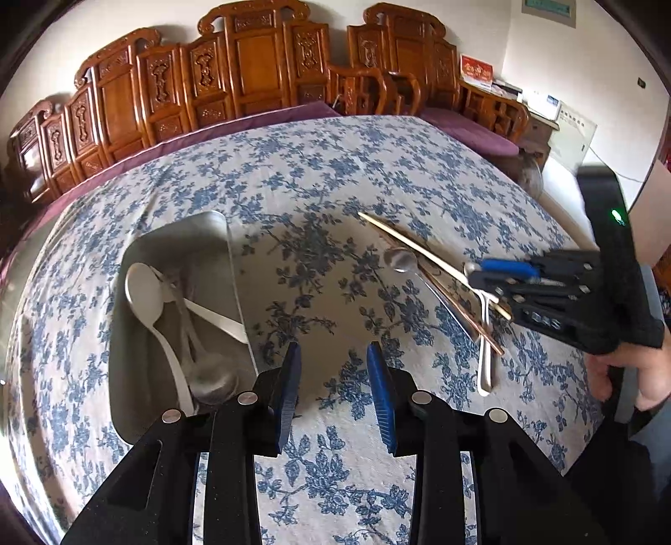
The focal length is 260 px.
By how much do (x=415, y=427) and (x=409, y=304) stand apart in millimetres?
177

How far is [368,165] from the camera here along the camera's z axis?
15.79 inches

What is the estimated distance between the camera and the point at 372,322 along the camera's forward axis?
0.226 metres

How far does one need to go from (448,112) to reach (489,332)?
138.8 centimetres

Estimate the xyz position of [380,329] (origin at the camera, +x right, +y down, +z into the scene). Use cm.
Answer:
(4.0, 3.9, 22.2)

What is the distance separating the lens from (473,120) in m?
1.111

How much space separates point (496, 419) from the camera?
0.061 meters

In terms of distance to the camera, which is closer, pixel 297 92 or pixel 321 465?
pixel 321 465

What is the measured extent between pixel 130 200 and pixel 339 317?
46.2 cm

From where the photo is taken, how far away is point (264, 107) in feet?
3.176

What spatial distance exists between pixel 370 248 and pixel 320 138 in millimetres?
333

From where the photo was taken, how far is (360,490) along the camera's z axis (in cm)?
14.1

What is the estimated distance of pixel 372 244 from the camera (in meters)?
0.286

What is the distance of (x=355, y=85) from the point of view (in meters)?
0.761

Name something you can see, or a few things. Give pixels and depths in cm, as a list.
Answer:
- tray (201, 235): 24.7 cm

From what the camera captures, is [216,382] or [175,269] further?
[175,269]

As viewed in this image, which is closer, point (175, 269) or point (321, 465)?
point (321, 465)

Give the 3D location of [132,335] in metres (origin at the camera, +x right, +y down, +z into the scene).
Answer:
(-0.185, 0.045, 0.179)
